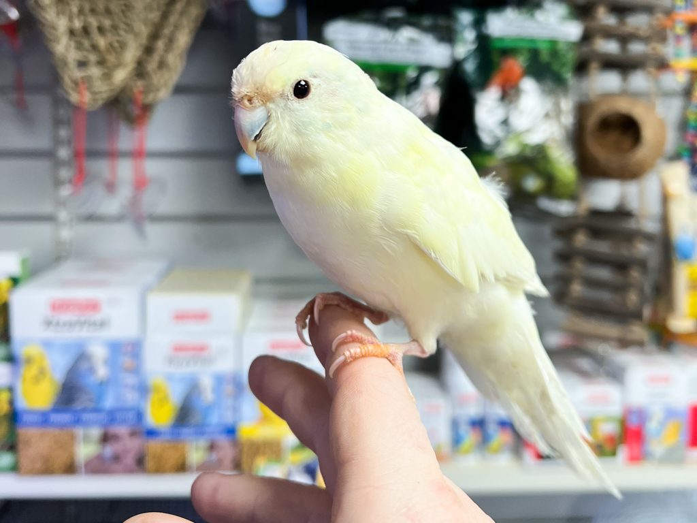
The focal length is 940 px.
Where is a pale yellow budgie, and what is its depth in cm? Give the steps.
Position in the image: (403, 233)
Edge pixels: (253, 52), (615, 494)
Size in the image = sqrt((615 - 253)^2 + (494 - 52)^2) = 571 px
Physical size: about 17.0 cm
Distance = focal length * physical size / size in the image = 940 * 17.0 / 571 = 28.0 cm
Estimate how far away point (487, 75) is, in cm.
40.7
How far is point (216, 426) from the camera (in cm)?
40.2
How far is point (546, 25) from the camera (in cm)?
40.4
